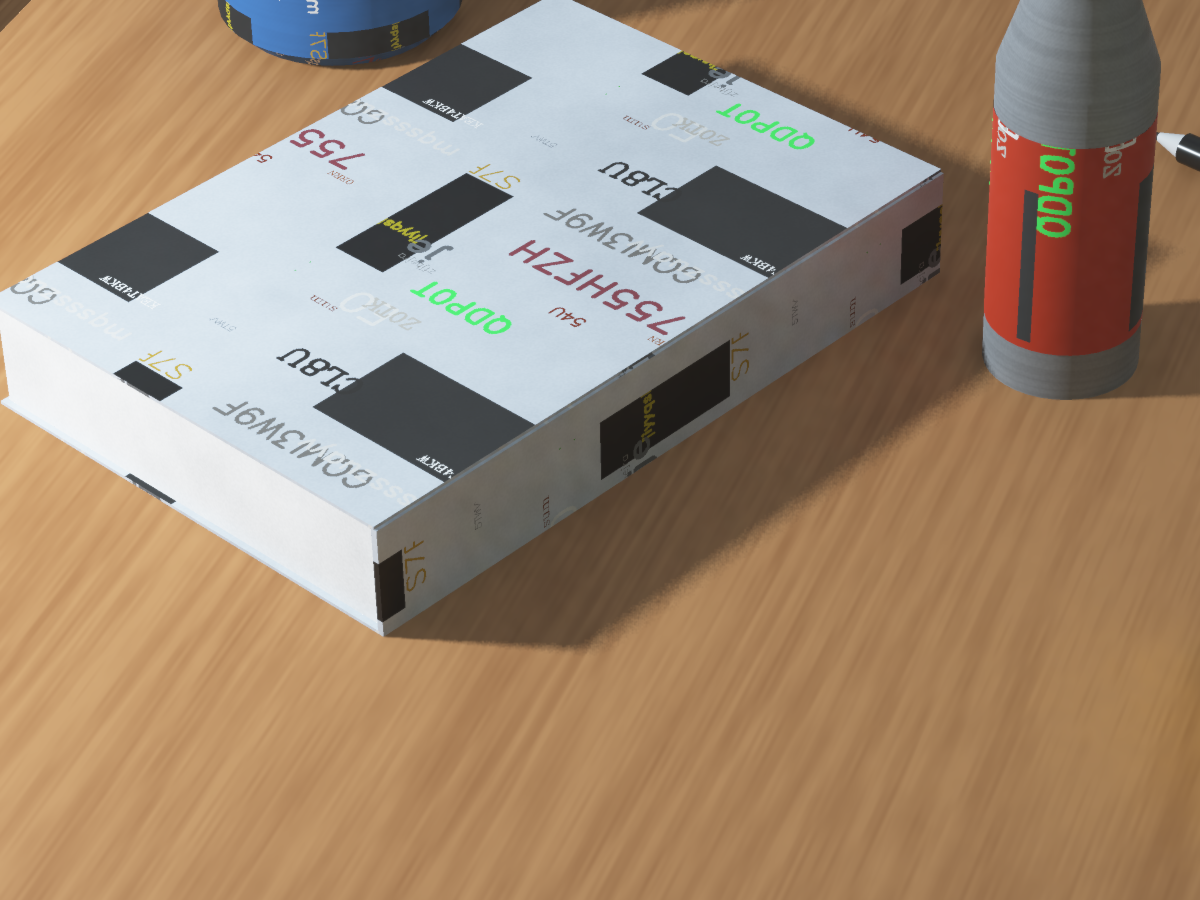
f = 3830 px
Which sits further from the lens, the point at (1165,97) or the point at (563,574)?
The point at (1165,97).
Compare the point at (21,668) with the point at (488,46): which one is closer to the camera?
the point at (21,668)
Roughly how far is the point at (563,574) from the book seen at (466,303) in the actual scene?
About 87 mm, straight-line.
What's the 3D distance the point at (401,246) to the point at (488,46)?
Close to 111 mm.
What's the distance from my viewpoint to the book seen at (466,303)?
The book seen at (466,303) sits about 1041 mm away.
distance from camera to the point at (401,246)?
It's about 1065 mm away.
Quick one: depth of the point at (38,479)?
About 1040 mm.
